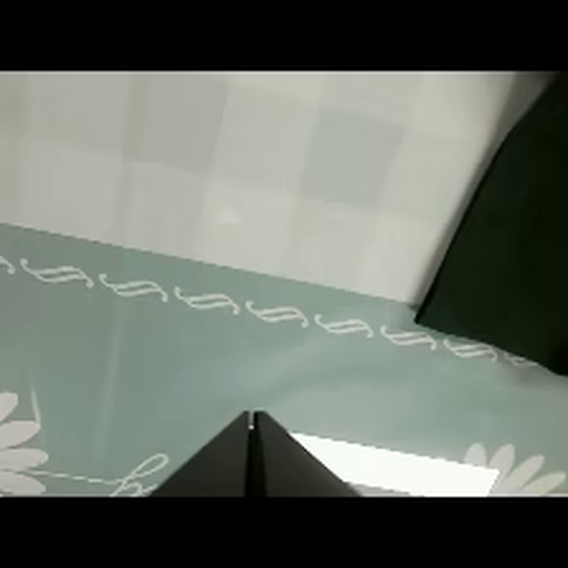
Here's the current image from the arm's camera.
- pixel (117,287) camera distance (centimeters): 28.9
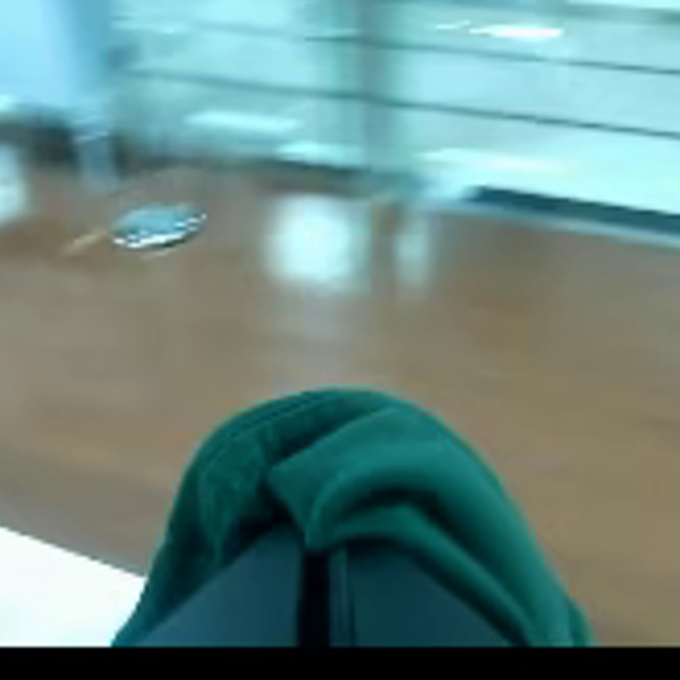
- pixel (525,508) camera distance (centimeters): 94.2
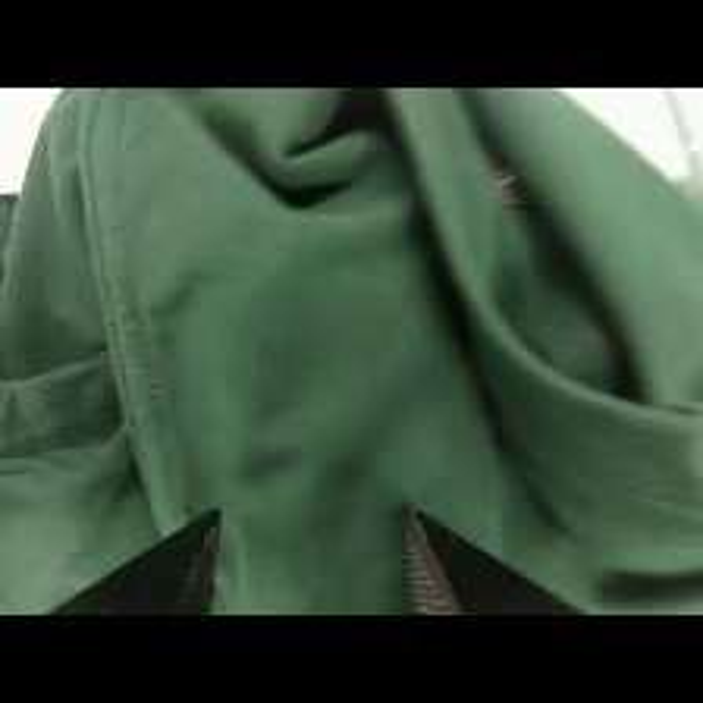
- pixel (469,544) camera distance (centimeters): 16.7
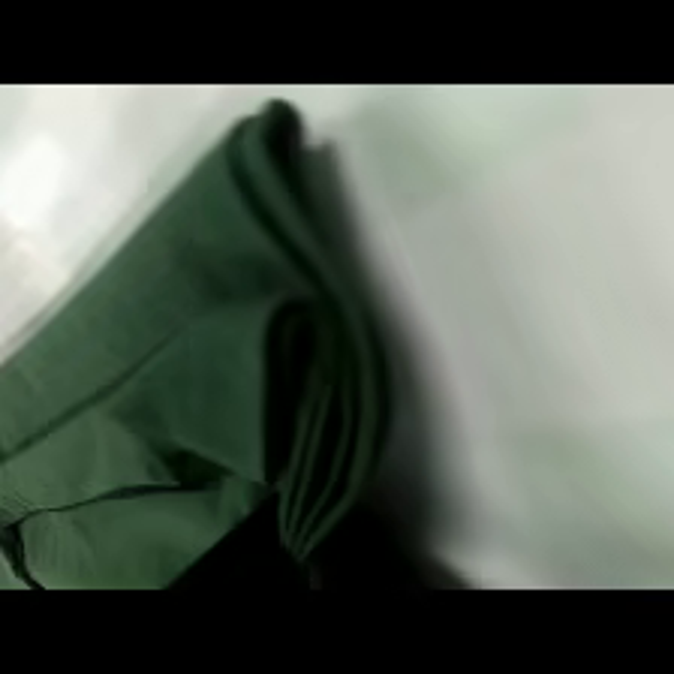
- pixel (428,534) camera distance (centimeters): 17.1
